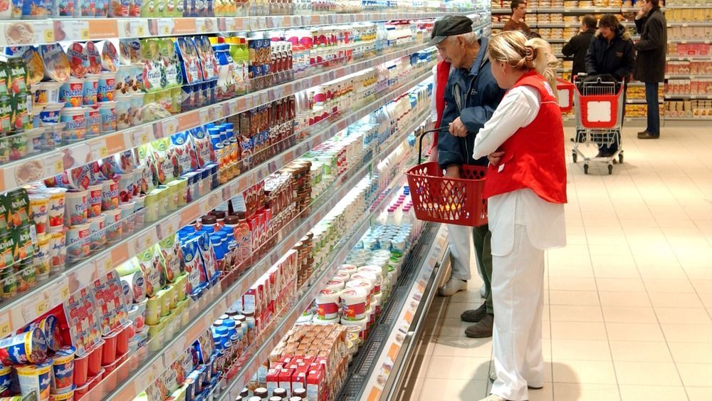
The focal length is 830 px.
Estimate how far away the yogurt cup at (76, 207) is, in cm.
181.3
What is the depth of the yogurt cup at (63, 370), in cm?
173.0
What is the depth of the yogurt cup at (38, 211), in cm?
167.3
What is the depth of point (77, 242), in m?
1.772
